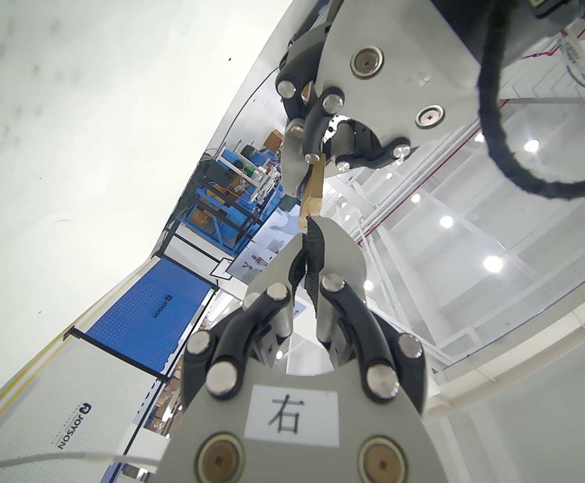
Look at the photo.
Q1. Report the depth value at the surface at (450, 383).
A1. 367.6 cm.

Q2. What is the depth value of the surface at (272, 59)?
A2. 237.8 cm.

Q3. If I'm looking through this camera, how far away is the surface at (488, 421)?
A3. 330.8 cm.

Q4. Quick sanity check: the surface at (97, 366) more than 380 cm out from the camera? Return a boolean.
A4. False

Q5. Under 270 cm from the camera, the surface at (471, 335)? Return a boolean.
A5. False

